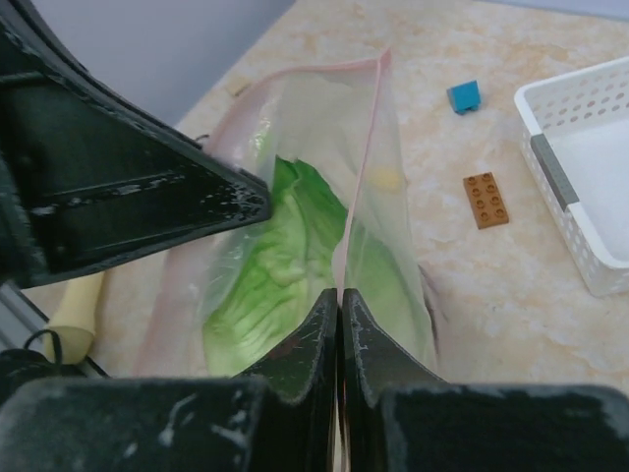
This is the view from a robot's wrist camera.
### Relative to the camera, is point column 320, row 377 nearer than point column 608, row 147? Reply YES or NO.
YES

### Estimate the camera's range to point column 372, row 355. Measure in millimetres. No need to be exact. Don't use digits.
Eighty-six millimetres

### At what distance from the camera does point column 610, row 114 appear in millimetres? No need to be exact. Don't use digits.
Four hundred thirty-five millimetres

### which of point column 475, row 276 and point column 493, row 70 does the camera see from farther away
Point column 493, row 70

### the depth at point column 494, row 350 in millimetres? No need to be exact. Don't use digits.
Three hundred seventy millimetres

### Give me the direct distance from point column 475, row 276 to point column 494, row 350. Measure in millimetres. No need to be exact. Don't use digits.
Seventy-five millimetres

